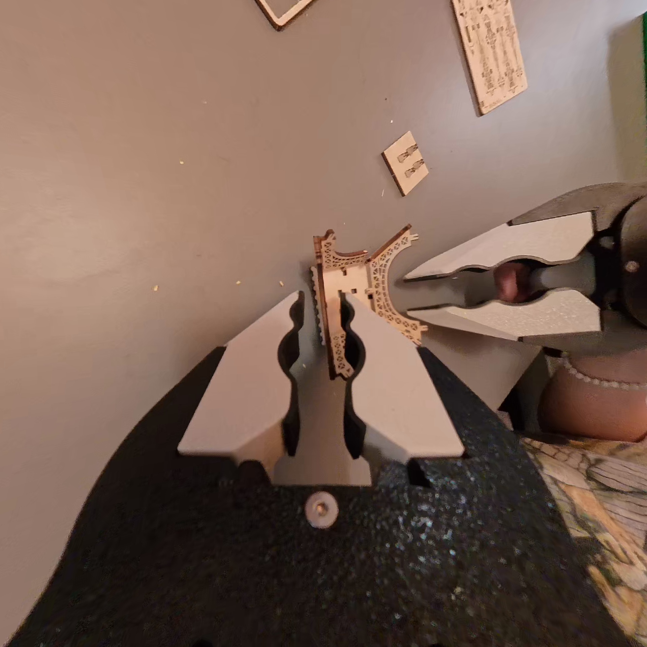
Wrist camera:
[INFO] measured depth of the spot at pixel x=304, y=511 (cm): 5.0
[INFO] measured depth of the spot at pixel x=381, y=450 (cm): 6.8
[INFO] measured depth of the spot at pixel x=540, y=272 (cm): 17.3
[INFO] measured depth of the spot at pixel x=456, y=575 (cm): 4.2
